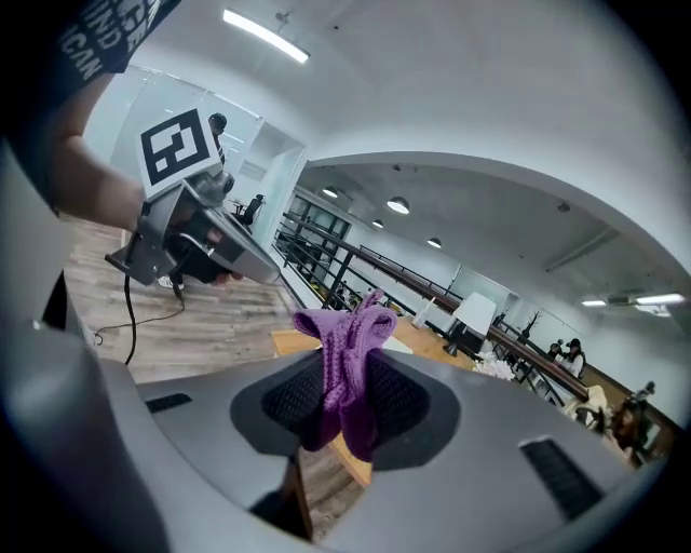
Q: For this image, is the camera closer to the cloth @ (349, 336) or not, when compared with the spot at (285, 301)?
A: yep
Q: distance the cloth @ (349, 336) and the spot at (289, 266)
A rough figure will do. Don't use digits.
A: three hundred three centimetres
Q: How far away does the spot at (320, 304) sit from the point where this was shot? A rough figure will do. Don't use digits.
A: two hundred thirteen centimetres
